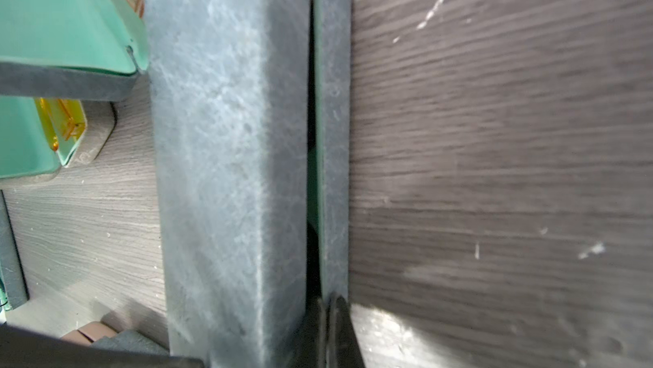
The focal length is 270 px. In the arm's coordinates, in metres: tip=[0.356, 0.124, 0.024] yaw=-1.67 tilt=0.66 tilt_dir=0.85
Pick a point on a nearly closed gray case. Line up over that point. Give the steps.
Nearly closed gray case: at (228, 118)
Where the gripper would land: (339, 308)
Gap right in the picture ≈ -0.018 m
Gap up in the picture ≈ 0.061 m
Picture right, in the arm's axes = (cos(yaw), sin(yaw)) = (cos(-1.67), sin(-1.67)) = (-0.099, -0.995)
Picture up, in the arm's axes = (-sin(yaw), cos(yaw)) = (0.995, -0.099)
Move = gap right × picture right + gap up × picture up = -0.018 × (-0.099, -0.995) + 0.061 × (0.995, -0.099) = (0.062, 0.012) m
New position = tip + move = (0.356, 0.124) + (0.062, 0.012) = (0.418, 0.136) m
Distance to move = √(0.062² + 0.012²) = 0.063 m
Lined up before the move (within 0.02 m)? 0.063 ≥ 0.02, so no
